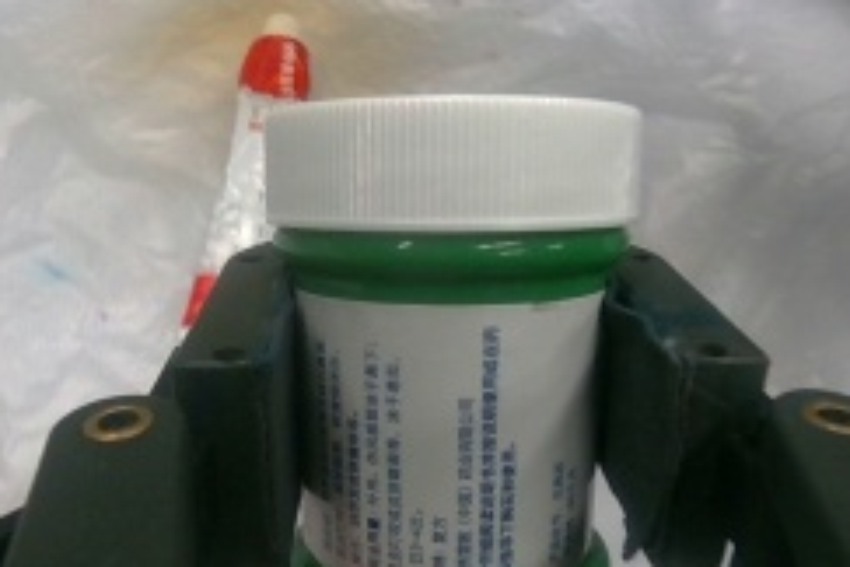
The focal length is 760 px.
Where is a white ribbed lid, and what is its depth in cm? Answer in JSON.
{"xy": [438, 166], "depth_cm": 8.1}
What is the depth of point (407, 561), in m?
0.091
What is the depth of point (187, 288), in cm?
20.7
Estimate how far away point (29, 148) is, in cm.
23.0
